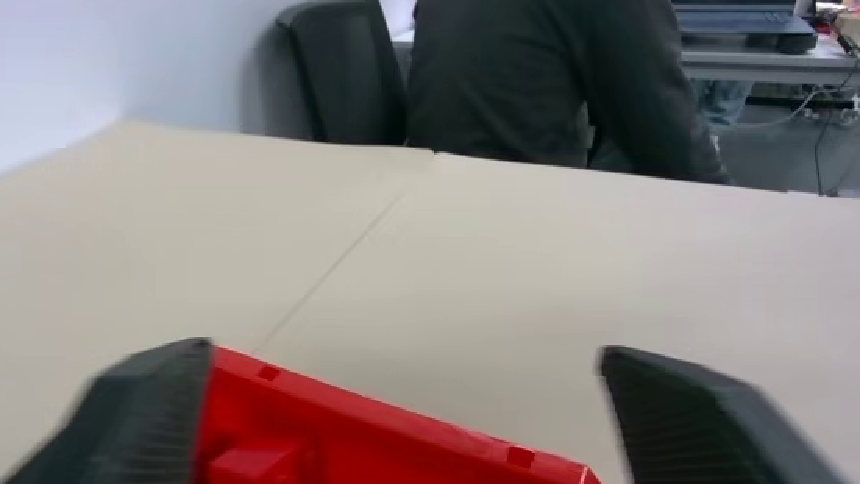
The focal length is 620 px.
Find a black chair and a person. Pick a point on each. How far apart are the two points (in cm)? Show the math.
Black chair: pixel (342, 66), depth ≈ 103.1 cm
Person: pixel (537, 44), depth ≈ 80.4 cm
Difference in the image plane ≈ 27.3 cm
Depth difference = 103.1 - 80.4 = 22.7 cm
Straight-line distance = √(difference in the image plane² + depth difference²) = √(27.3² + 22.7²) = 35.5 cm
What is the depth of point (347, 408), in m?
0.202
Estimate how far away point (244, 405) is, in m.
0.221
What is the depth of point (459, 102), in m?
0.872
